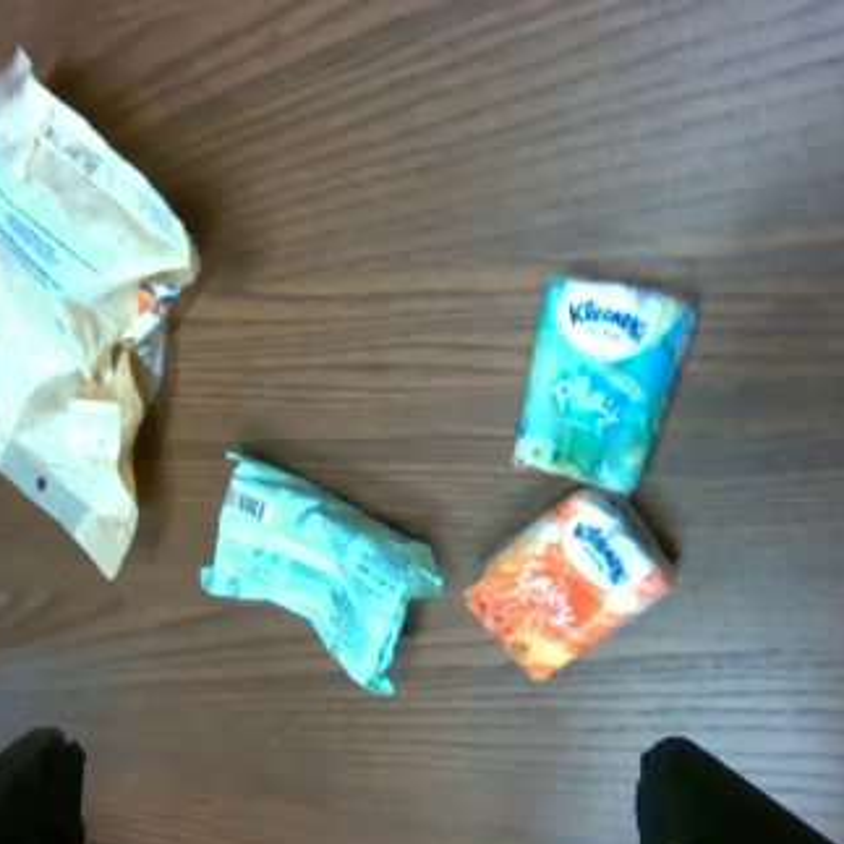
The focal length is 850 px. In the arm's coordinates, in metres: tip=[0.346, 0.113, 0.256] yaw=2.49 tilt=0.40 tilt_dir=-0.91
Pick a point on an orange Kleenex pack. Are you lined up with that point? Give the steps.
Orange Kleenex pack: pixel (578, 576)
Going straight down, the gripper lands at: (640, 368)
Gap right in the picture ≈ -0.015 m
Gap up in the picture ≈ -0.086 m
Picture right, in the arm's axes = (cos(yaw), sin(yaw)) = (cos(2.49), sin(2.49)) = (-0.795, 0.606)
Picture up, in the arm's axes = (-sin(yaw), cos(yaw)) = (-0.606, -0.795)
Move = gap right × picture right + gap up × picture up = -0.015 × (-0.795, 0.606) + (-0.086) × (-0.606, -0.795) = (0.064, 0.059) m
New position = tip + move = (0.346, 0.113) + (0.064, 0.059) = (0.410, 0.172) m
Distance to move = √(0.064² + 0.059²) = 0.087 m
Lined up (within 0.02 m)? 0.087 ≥ 0.02, so no
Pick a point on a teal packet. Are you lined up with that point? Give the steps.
Teal packet: pixel (312, 557)
Going straight down, the gripper lands at: (640, 368)
Gap right in the picture ≈ -0.136 m
Gap up in the picture ≈ -0.102 m
Picture right, in the arm's axes = (cos(yaw), sin(yaw)) = (cos(2.49), sin(2.49)) = (-0.795, 0.606)
Picture up, in the arm's axes = (-sin(yaw), cos(yaw)) = (-0.606, -0.795)
Move = gap right × picture right + gap up × picture up = -0.136 × (-0.795, 0.606) + (-0.102) × (-0.606, -0.795) = (0.170, -0.001) m
New position = tip + move = (0.346, 0.113) + (0.170, -0.001) = (0.516, 0.112) m
Distance to move = √(0.170² + (-0.001)²) = 0.170 m
Lined up (within 0.02 m)? 0.170 ≥ 0.02, so no
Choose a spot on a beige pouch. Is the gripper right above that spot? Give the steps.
Beige pouch: pixel (79, 262)
Going straight down, the gripper lands at: (640, 368)
Gap right in the picture ≈ -0.223 m
Gap up in the picture ≈ 0.030 m
Picture right, in the arm's axes = (cos(yaw), sin(yaw)) = (cos(2.49), sin(2.49)) = (-0.795, 0.606)
Picture up, in the arm's axes = (-sin(yaw), cos(yaw)) = (-0.606, -0.795)
Move = gap right × picture right + gap up × picture up = -0.223 × (-0.795, 0.606) + 0.030 × (-0.606, -0.795) = (0.159, -0.159) m
New position = tip + move = (0.346, 0.113) + (0.159, -0.159) = (0.505, -0.046) m
Distance to move = √(0.159² + (-0.159)²) = 0.225 m
Lined up (within 0.02 m)? 0.225 ≥ 0.02, so no
